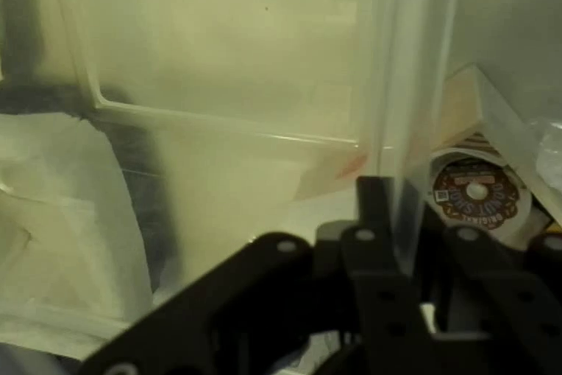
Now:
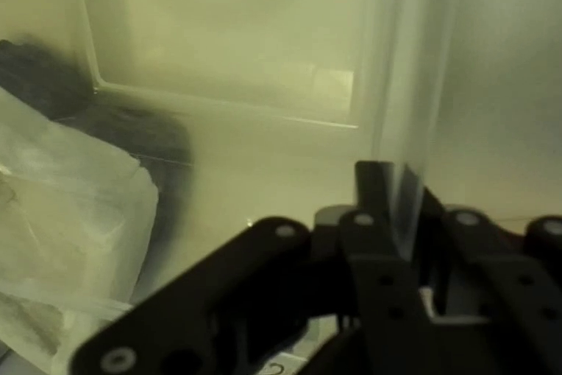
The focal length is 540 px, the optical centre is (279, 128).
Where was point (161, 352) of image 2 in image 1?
on the gripper
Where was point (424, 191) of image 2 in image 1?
on the gripper
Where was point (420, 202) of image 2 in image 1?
on the gripper
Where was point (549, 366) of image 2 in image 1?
on the gripper
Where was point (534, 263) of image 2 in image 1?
on the gripper
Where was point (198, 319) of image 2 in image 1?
on the gripper
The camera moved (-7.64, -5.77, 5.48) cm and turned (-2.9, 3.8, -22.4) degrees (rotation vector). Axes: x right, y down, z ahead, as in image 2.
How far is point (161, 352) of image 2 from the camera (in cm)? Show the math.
Match in image 1: it moves with the camera, so can't triangulate
Depth ~ 8.6 cm
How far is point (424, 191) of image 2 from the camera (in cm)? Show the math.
Match in image 1: it moves with the camera, so can't triangulate
Depth ~ 14.1 cm
